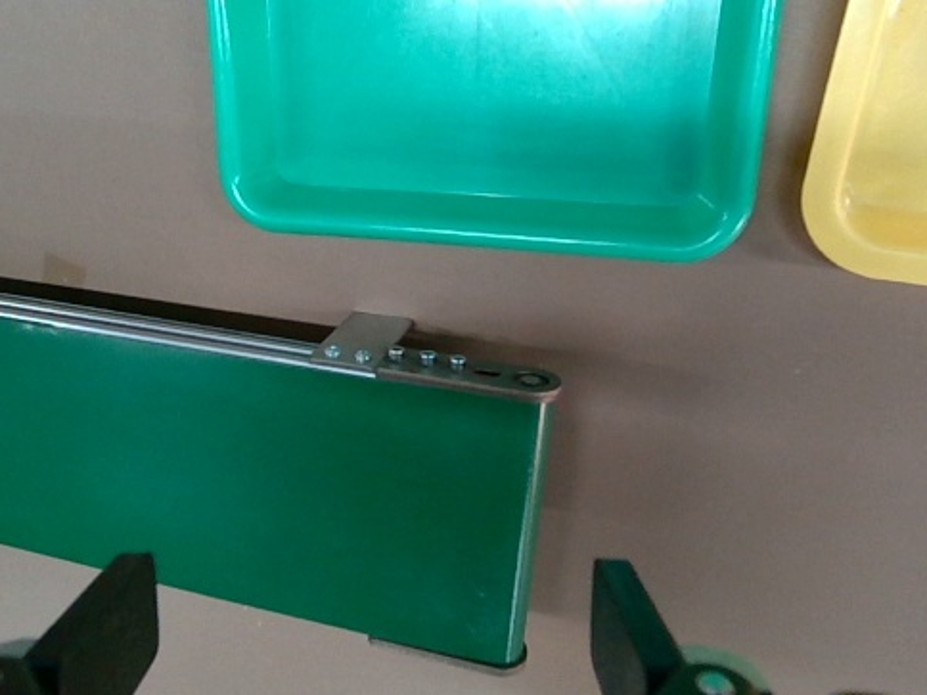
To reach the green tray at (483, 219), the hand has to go right.
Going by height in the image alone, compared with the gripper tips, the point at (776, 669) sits lower.
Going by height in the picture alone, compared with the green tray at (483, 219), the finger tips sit lower.
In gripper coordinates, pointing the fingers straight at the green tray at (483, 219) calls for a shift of 38 mm right and 79 mm up.
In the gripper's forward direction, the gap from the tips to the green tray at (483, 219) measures 199 mm.
